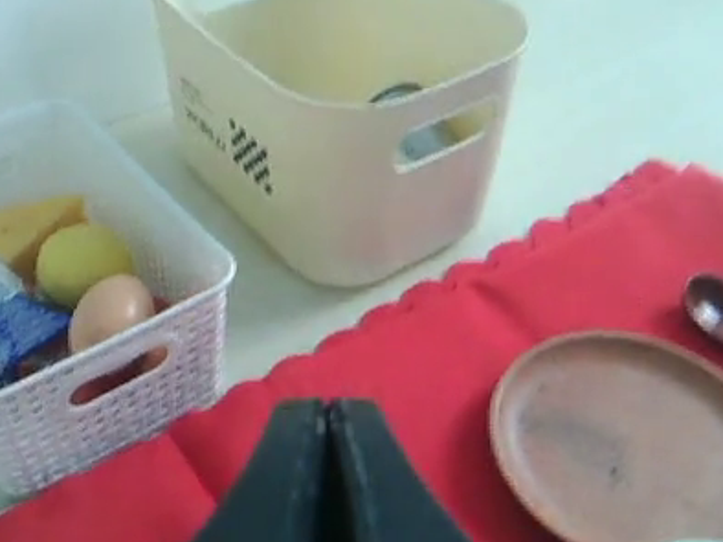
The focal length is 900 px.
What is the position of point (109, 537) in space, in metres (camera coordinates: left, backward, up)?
(0.120, -0.435, -0.126)

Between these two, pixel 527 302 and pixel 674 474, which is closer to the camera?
pixel 674 474

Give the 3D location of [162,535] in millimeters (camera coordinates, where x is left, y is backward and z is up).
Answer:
(96, -439, -126)

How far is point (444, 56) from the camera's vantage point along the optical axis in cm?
62.0

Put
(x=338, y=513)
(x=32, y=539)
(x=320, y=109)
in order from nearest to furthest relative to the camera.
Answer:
(x=338, y=513) → (x=32, y=539) → (x=320, y=109)

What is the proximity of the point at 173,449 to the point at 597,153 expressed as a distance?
402 mm

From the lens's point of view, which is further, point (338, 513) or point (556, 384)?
point (556, 384)

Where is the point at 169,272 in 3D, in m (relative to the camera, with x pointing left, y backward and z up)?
(0.113, -0.527, -0.001)

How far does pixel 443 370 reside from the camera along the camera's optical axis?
52.6 cm

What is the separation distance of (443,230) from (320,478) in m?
0.495

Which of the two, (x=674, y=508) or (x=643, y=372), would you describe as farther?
(x=643, y=372)

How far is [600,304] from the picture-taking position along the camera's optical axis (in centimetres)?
57.2

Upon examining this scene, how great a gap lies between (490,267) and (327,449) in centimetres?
50.2

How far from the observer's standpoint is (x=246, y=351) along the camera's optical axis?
53.6 centimetres

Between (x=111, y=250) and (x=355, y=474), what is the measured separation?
1.479ft

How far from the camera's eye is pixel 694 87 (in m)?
0.771

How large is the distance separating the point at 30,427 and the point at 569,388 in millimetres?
285

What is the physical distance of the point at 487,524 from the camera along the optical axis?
1.490 ft

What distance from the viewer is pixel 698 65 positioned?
2.624ft

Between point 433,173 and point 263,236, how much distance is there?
0.411 feet

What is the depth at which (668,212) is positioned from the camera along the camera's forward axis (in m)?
0.639

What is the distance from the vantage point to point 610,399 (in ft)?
1.667

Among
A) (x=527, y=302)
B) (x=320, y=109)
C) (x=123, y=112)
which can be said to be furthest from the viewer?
(x=123, y=112)
